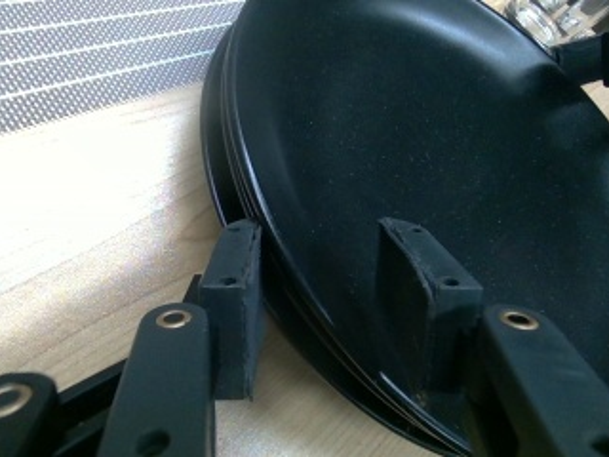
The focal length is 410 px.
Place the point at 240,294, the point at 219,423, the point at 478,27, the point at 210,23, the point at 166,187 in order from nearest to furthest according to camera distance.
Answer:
the point at 240,294, the point at 219,423, the point at 166,187, the point at 210,23, the point at 478,27

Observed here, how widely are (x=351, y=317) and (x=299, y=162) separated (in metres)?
0.060

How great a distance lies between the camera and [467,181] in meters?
0.194

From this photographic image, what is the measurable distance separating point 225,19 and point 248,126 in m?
0.101

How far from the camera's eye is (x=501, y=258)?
0.606 feet

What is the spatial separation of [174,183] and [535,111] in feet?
0.633

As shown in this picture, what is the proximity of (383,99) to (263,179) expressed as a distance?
97mm

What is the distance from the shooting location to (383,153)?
0.579ft

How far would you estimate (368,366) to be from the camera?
0.308 feet

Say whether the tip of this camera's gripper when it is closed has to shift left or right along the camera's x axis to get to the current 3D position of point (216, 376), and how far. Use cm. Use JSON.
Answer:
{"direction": "left", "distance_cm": 1.9}

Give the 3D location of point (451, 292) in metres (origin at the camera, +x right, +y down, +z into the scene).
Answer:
(0.026, 0.011, 0.075)

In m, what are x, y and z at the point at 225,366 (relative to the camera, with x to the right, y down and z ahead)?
(-0.015, 0.026, 0.076)

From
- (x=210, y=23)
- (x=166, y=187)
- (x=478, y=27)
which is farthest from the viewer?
(x=478, y=27)

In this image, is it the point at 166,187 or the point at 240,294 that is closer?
the point at 240,294

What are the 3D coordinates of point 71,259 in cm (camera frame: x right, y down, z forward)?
(-6.9, 0.9, 11.8)

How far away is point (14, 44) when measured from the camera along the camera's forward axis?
13.5cm

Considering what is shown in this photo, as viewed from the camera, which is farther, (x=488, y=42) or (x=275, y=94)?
(x=488, y=42)

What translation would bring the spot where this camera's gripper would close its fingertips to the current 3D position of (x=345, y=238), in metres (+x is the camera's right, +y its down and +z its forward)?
(0.010, -0.004, 0.021)

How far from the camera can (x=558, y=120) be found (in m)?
0.226

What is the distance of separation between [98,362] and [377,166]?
0.404ft

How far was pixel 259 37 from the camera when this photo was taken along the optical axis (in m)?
0.144

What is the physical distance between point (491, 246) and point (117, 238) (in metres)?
0.152

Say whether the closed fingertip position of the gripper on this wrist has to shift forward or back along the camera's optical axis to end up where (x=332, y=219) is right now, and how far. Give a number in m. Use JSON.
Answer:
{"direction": "forward", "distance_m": 0.024}

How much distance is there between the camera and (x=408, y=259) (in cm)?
8.7

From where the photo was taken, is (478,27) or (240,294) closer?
(240,294)

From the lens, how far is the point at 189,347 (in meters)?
0.062

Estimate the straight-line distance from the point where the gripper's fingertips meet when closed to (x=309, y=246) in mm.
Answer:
5
